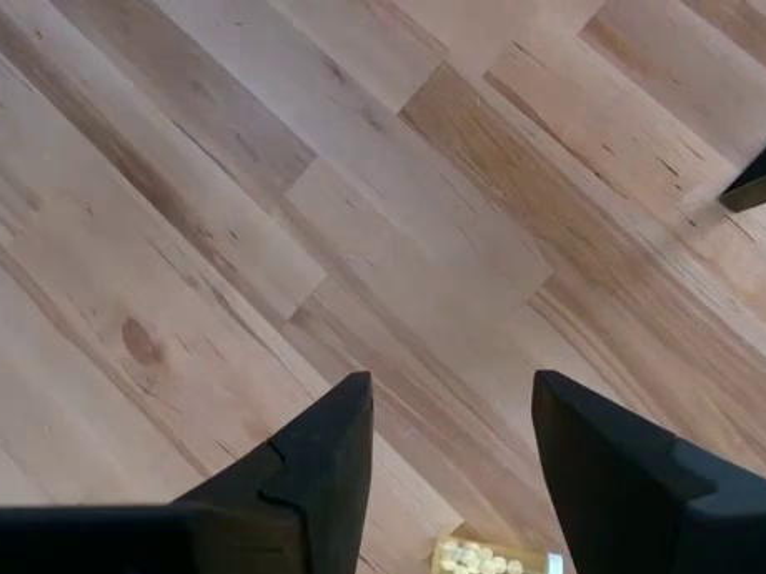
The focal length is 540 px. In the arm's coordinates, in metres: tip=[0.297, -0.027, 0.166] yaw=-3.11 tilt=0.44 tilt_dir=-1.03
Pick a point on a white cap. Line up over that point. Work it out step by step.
White cap: pixel (553, 563)
Where the gripper would land: (507, 344)
Offset right in the image ≈ 0.023 m
Offset up in the image ≈ -0.114 m
Image right, in the arm's axes = (cos(yaw), sin(yaw)) = (cos(-3.11), sin(-3.11)) = (-1.000, -0.032)
Image up, in the arm's axes = (-sin(yaw), cos(yaw)) = (0.032, -1.000)
Move = offset right × image right + offset up × image up = 0.023 × (-1.000, -0.032) + (-0.114) × (0.032, -1.000) = (-0.027, 0.113) m
Target = tip + move = (0.297, -0.027) + (-0.027, 0.113) = (0.270, 0.086) m
Distance to move = √((-0.027)² + 0.113²) = 0.116 m
Lined up before the move (within 0.02 m)? 0.116 ≥ 0.02, so no
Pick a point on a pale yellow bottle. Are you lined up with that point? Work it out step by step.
Pale yellow bottle: pixel (505, 573)
Where the gripper would land: (507, 344)
Offset right in the image ≈ -0.001 m
Offset up in the image ≈ -0.120 m
Image right, in the arm's axes = (cos(yaw), sin(yaw)) = (cos(-3.11), sin(-3.11)) = (-1.000, -0.032)
Image up, in the arm's axes = (-sin(yaw), cos(yaw)) = (0.032, -1.000)
Move = offset right × image right + offset up × image up = -0.001 × (-1.000, -0.032) + (-0.120) × (0.032, -1.000) = (-0.003, 0.120) m
Target = tip + move = (0.297, -0.027) + (-0.003, 0.120) = (0.294, 0.093) m
Distance to move = √((-0.003)² + 0.120²) = 0.120 m
Lined up (within 0.02 m)? 0.120 ≥ 0.02, so no
